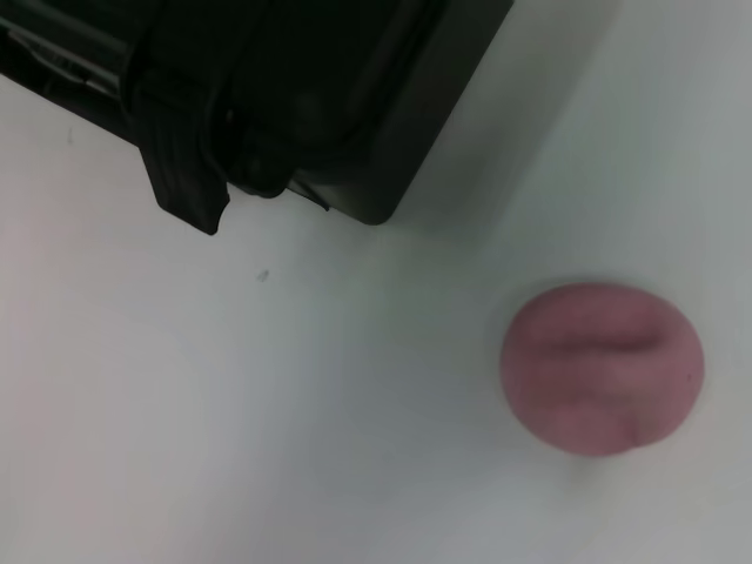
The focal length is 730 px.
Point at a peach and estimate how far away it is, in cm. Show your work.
Pixel: (601, 367)
Opposite edges: (601, 283), (601, 456)
Size in pixels = 456 - 283 = 173 px
Real size ≈ 6.3 cm
Depth = focal length * real size / size in pixels = 730 * 6.3 / 173 = 26.6 cm
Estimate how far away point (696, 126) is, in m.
0.288
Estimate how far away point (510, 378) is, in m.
0.279
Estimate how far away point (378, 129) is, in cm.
20.7
